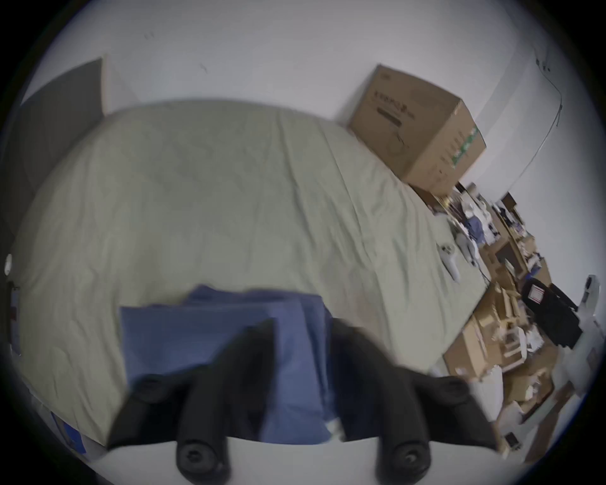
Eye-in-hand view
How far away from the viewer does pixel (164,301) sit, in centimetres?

roughly 17.1 cm

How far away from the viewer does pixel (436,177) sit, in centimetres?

roughly 74.5 cm

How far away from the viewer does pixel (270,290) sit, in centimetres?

roughly 23.3 cm

